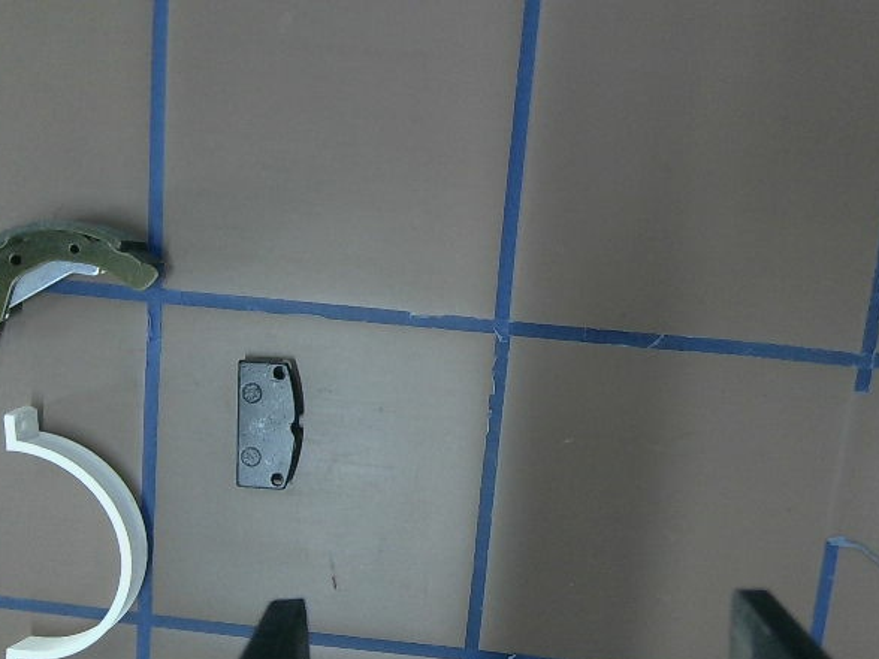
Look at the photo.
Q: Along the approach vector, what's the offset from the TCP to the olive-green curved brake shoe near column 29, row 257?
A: 30.7 cm.
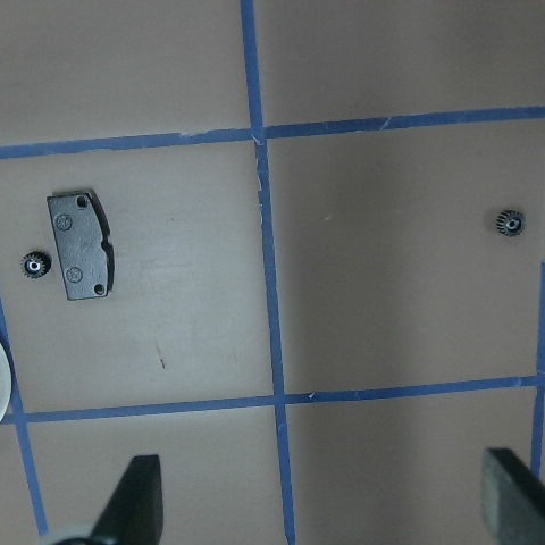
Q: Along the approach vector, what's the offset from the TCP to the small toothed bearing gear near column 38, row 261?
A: 28.5 cm.
